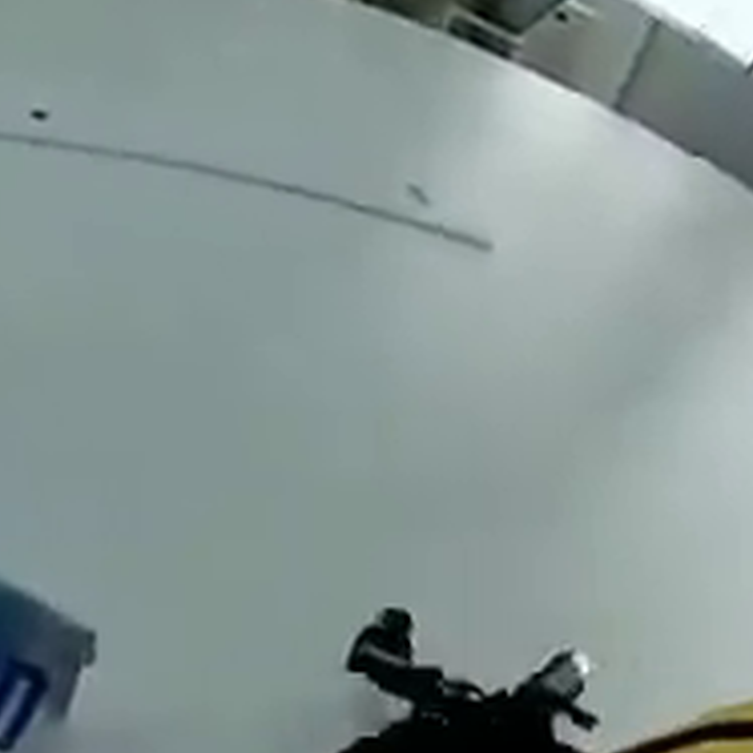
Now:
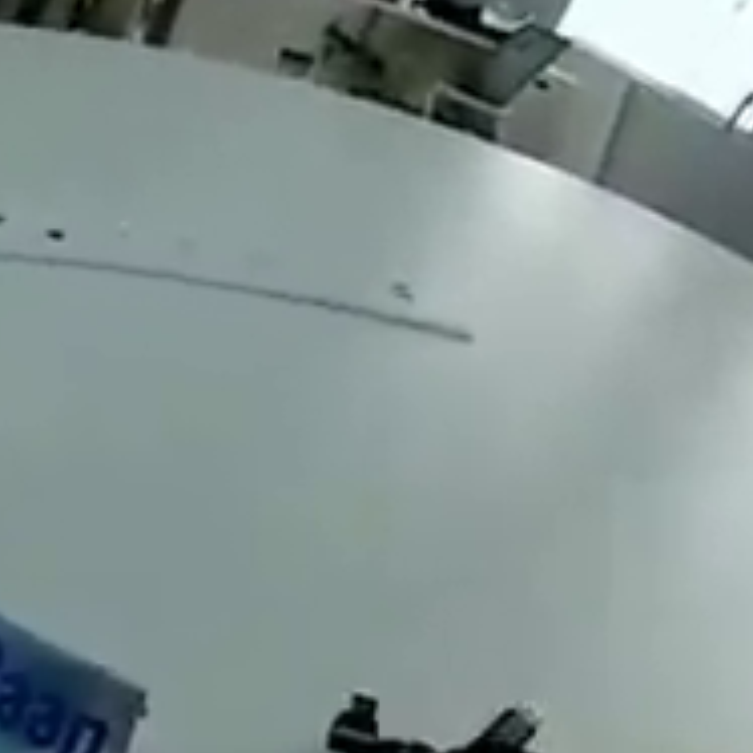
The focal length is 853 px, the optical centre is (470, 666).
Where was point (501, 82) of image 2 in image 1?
[519, 11]
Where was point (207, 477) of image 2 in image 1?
[189, 376]
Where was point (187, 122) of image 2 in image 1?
[192, 16]
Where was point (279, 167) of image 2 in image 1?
[289, 64]
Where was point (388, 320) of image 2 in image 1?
[402, 221]
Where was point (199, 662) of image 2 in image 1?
[171, 582]
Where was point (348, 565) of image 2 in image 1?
[348, 484]
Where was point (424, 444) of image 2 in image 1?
[438, 355]
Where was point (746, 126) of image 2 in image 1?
out of view
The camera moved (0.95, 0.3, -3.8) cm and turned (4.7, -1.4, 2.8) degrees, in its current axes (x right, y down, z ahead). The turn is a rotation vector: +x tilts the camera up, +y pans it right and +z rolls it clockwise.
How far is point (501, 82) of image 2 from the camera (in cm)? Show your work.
In image 1: (519, 11)
Lens distortion: too large to triangulate
Estimated depth: about 257.9 cm
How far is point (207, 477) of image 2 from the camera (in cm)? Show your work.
In image 1: (189, 376)
Lens distortion: too large to triangulate
Estimated depth: about 27.3 cm
